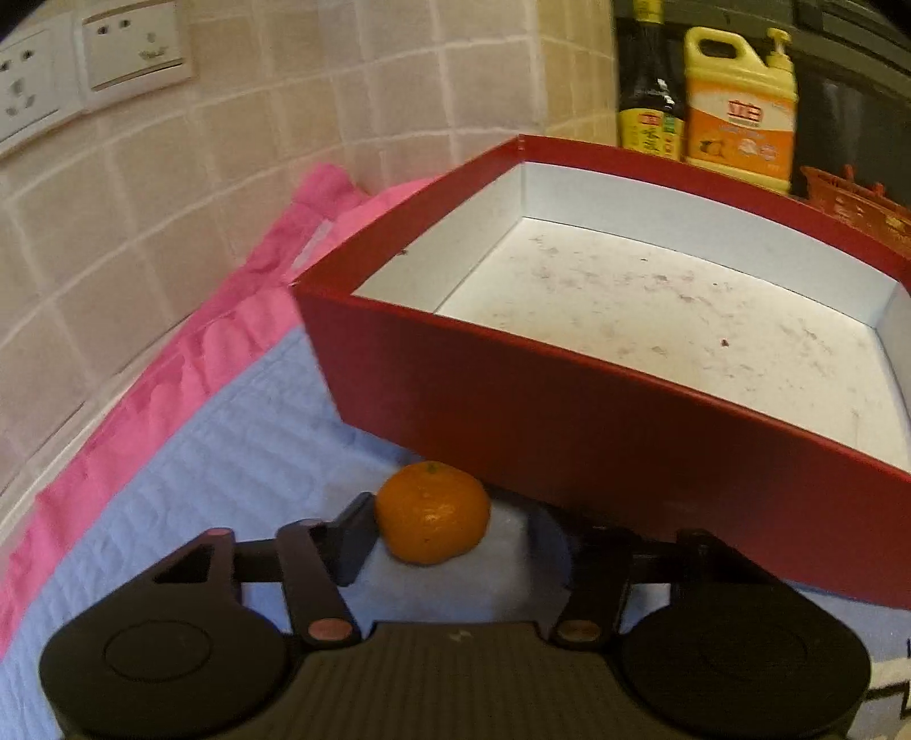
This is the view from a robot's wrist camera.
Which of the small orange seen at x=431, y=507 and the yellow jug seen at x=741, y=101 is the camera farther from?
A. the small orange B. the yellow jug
B. the yellow jug
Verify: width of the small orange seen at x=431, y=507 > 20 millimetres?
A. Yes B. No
A. Yes
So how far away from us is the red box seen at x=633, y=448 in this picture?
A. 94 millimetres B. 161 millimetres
A. 94 millimetres
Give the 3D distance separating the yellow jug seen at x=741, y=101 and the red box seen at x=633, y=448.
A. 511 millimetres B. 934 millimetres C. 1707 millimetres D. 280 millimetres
A. 511 millimetres
